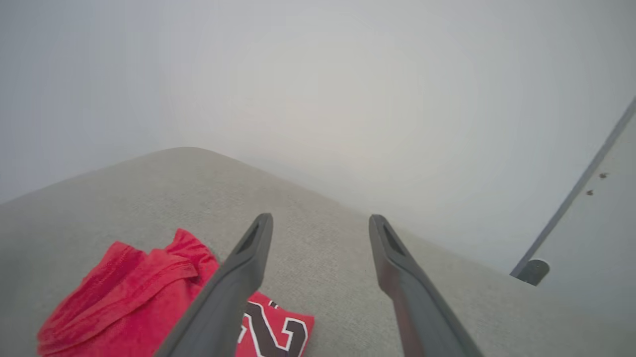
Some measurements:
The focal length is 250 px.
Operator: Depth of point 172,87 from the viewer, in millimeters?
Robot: 777 millimeters.
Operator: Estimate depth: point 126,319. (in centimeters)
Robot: 19.9 centimeters.
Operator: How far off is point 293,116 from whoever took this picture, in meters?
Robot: 0.660 meters.
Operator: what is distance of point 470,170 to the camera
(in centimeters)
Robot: 49.0 centimeters.
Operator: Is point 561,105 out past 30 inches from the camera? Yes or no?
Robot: No.
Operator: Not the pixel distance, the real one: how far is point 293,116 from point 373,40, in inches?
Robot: 10.5 inches.
